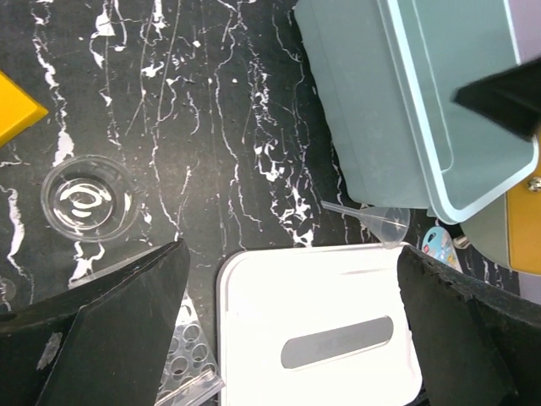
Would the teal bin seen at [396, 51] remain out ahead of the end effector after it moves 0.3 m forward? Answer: no
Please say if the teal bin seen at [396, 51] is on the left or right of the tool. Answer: right
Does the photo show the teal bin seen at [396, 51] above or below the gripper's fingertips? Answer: above
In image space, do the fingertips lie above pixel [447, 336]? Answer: yes
